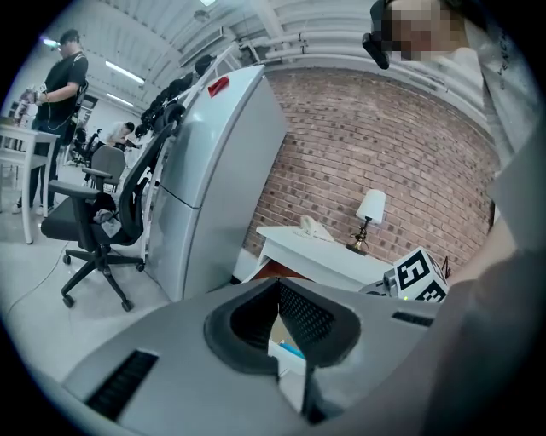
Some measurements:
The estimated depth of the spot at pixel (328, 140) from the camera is 877 millimetres.
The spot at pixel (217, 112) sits 513 millimetres from the camera.
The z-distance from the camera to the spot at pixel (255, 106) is 571 millimetres.
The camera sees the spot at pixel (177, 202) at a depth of 570 millimetres.
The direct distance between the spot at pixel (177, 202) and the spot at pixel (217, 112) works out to 502 millimetres.
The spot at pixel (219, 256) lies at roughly 825 millimetres from the camera.
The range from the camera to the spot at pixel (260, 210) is 1062 millimetres.
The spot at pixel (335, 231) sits 832 millimetres from the camera.
